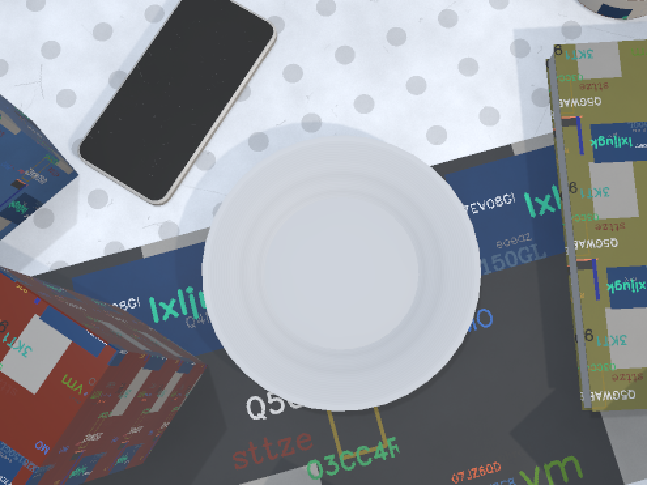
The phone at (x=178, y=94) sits 53.9 cm from the camera.
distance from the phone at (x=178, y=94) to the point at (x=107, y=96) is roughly 5.3 cm
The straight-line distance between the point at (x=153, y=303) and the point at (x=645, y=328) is 32.2 cm.
